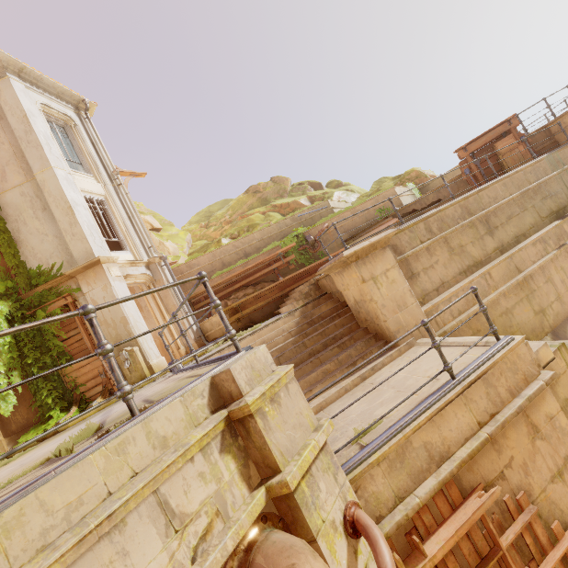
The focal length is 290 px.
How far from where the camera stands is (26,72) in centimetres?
1158

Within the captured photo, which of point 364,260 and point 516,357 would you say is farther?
point 364,260

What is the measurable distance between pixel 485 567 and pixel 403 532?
1123 mm

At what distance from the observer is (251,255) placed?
16691mm

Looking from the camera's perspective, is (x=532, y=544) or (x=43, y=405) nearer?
(x=532, y=544)

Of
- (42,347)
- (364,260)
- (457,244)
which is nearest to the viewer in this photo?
(364,260)

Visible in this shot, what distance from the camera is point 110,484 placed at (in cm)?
190

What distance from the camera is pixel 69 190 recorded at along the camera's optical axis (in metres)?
10.9

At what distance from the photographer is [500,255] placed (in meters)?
8.75

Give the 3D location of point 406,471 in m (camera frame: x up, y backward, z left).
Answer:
(-2.36, -3.70, -1.55)

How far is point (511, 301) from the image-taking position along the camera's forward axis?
825 cm

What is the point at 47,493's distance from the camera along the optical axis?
1694mm

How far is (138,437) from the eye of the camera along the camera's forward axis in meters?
2.12

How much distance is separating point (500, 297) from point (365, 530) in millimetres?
7932

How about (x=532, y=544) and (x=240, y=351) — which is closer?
(x=240, y=351)

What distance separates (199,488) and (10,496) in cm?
109

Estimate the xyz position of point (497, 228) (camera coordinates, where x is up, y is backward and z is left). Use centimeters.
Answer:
(170, -894, -655)

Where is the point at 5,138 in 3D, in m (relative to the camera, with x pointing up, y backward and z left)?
(5.39, -10.99, 10.28)

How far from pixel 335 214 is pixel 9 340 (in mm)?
14555

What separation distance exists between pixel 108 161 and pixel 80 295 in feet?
22.7

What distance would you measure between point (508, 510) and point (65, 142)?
17827 mm

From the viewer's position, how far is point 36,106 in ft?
38.3

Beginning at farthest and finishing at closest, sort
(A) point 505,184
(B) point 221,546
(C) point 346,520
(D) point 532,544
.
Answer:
(A) point 505,184, (D) point 532,544, (C) point 346,520, (B) point 221,546
